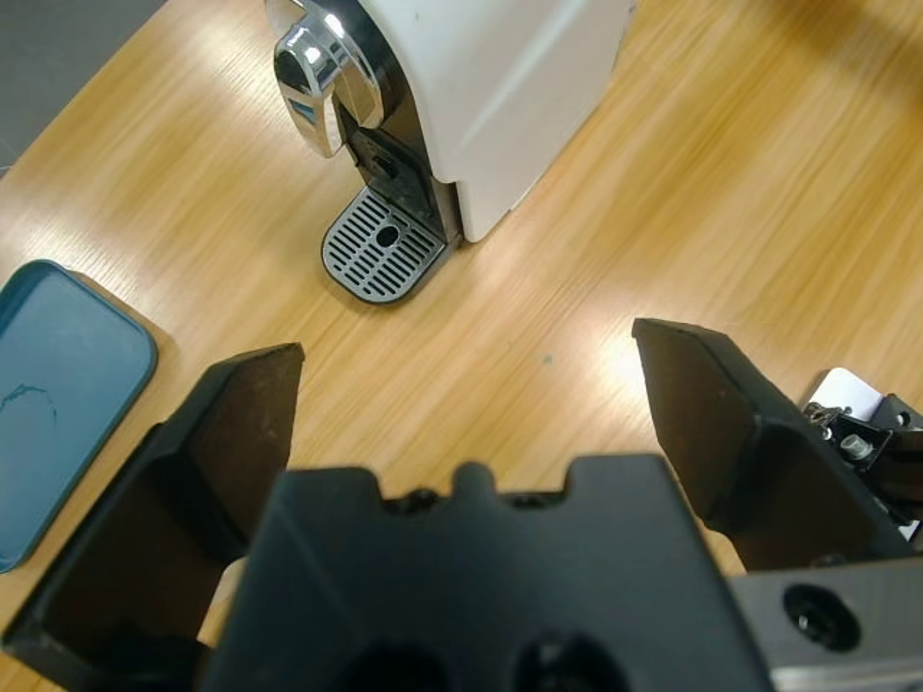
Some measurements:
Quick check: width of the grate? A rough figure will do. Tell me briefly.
I'd say 3 inches.
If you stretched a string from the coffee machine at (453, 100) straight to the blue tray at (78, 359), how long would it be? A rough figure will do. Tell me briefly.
15 inches
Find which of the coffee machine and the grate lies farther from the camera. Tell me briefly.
The grate is farther.
